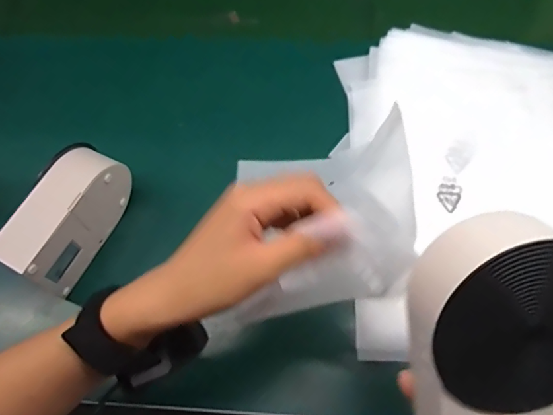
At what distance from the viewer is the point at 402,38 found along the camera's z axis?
564 mm

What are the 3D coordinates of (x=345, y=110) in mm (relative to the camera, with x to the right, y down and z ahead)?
(79, -112, 547)

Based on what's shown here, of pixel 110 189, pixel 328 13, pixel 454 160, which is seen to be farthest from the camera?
pixel 328 13

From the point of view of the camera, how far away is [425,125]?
1.717 ft

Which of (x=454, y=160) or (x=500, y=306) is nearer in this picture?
(x=500, y=306)

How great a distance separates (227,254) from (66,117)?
38.0cm

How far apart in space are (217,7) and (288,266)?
48.2 centimetres

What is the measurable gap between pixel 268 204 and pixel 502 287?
12.7 centimetres

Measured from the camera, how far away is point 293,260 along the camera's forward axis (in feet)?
0.900

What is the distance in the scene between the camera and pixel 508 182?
1.624 ft

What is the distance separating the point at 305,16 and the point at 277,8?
42 millimetres

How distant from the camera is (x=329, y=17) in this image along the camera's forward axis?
62.9 cm

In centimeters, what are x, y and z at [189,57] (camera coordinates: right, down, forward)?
(-10.7, -18.5, 57.3)

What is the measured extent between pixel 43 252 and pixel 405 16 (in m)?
0.547

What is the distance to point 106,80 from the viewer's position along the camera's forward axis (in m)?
0.548

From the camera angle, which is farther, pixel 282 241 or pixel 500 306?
pixel 282 241

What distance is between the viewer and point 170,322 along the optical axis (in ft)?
0.914

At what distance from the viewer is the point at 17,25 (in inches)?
25.17

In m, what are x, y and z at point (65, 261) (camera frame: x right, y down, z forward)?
(-0.198, 0.050, 0.430)

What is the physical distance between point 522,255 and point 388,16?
50.5cm

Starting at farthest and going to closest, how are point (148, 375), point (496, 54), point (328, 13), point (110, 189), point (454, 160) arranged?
point (328, 13) > point (496, 54) > point (454, 160) > point (110, 189) > point (148, 375)

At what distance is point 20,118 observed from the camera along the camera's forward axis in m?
0.553

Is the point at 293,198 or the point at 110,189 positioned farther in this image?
the point at 110,189
